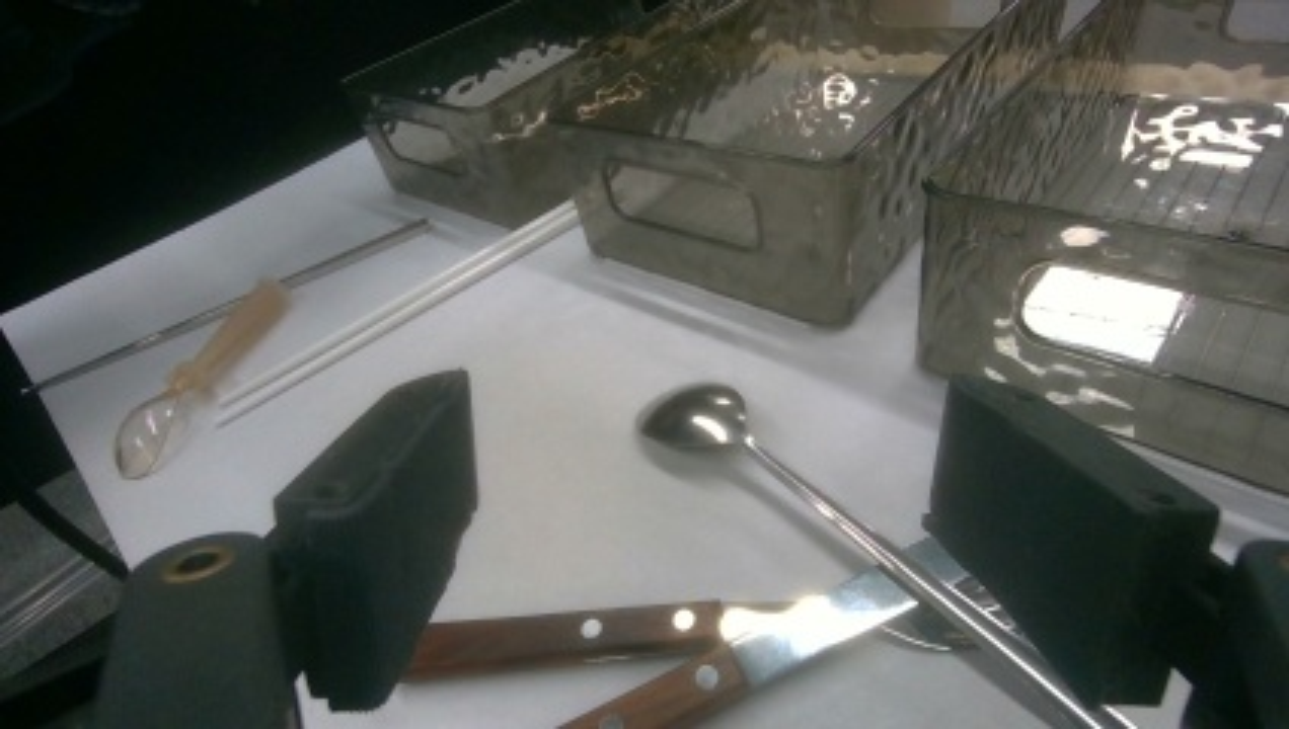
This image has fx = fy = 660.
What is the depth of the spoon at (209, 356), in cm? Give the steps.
Actual size ≈ 12.5 cm
Endpoints: (118, 471), (268, 284)
Apparent size = sqrt((268 - 118)^2 + (471 - 284)^2) = 240 px
Distance from the camera = focal length * actual size / apparent size = 660 * 12.5 / 240 = 34.4 cm
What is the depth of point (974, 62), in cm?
28.4
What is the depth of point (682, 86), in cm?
37.3
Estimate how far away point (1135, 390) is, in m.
0.194
